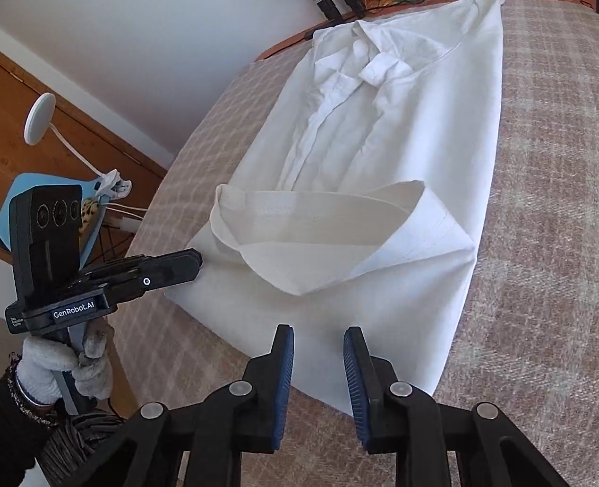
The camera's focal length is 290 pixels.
Where along the depth axis is pixel column 122, row 238, counting from the camera? Roughly is fine.
34 inches
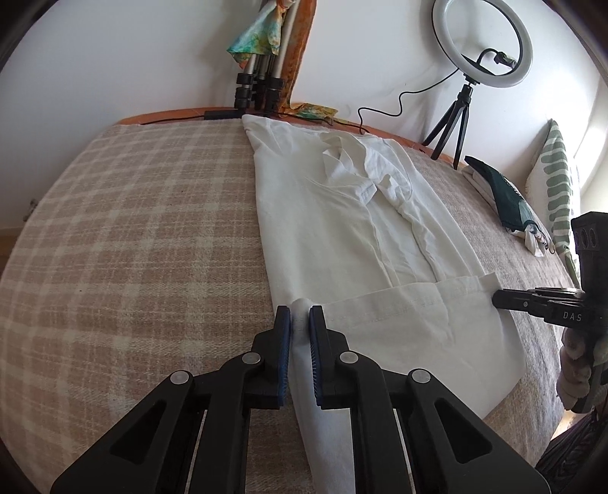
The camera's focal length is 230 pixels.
Where along the depth axis is pixel column 193, row 68, counting from the camera? Roughly is fine.
12 inches
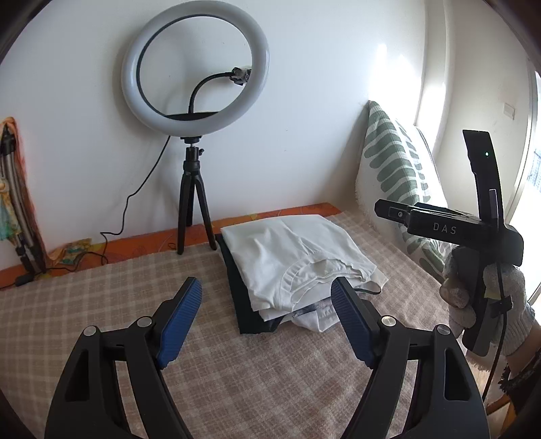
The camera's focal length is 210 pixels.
Where along the depth axis is pixel column 243, row 309, counting from the camera? Roughly is fine.
11 inches
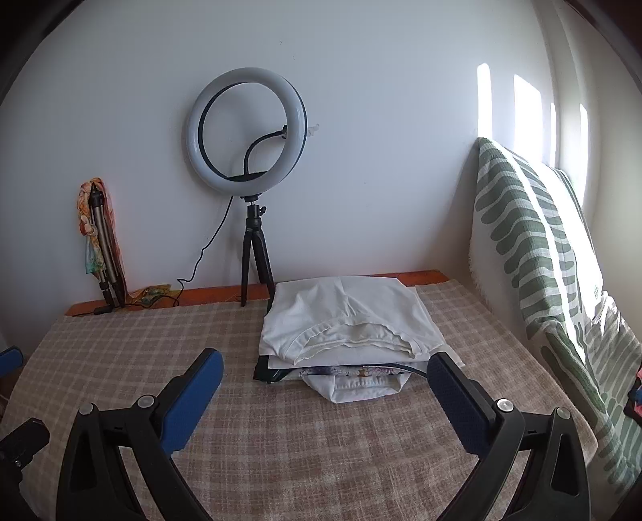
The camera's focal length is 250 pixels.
Where along the depth axis is pixel column 256, row 164, counting from the camera? Roughly is fine.
18 inches
